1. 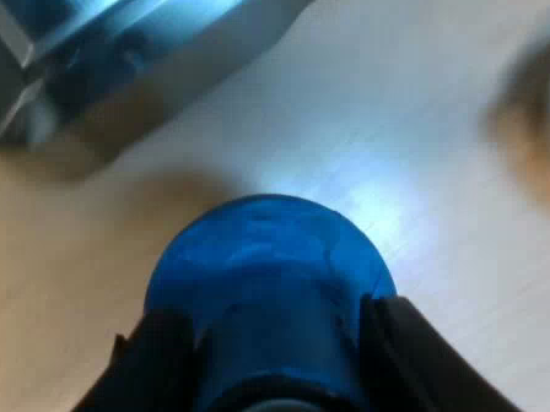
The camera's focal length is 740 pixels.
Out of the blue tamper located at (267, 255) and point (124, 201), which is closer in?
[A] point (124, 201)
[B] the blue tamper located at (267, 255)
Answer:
B
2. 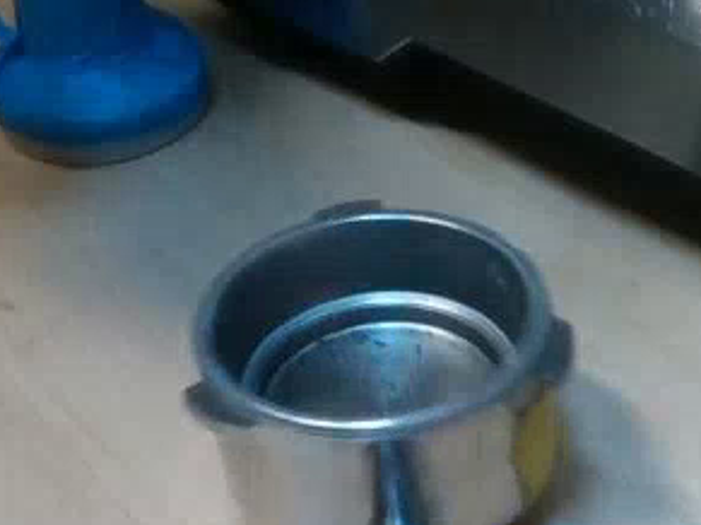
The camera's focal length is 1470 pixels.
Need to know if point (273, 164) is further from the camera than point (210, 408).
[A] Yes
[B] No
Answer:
A
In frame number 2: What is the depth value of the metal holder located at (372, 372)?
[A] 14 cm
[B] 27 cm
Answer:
B
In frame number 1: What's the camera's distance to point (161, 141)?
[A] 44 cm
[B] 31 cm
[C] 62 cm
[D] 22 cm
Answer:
D
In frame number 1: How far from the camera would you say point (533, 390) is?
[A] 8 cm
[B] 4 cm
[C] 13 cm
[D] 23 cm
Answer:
D
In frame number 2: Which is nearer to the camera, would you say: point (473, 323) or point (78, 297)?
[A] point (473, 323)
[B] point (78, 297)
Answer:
A
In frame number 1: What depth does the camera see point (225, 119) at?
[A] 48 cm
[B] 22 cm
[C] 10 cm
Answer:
B
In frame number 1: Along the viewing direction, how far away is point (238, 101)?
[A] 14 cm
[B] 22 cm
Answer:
B
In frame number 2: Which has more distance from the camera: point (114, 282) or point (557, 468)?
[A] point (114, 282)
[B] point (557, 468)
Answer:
A
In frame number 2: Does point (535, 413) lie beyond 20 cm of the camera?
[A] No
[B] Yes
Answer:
B
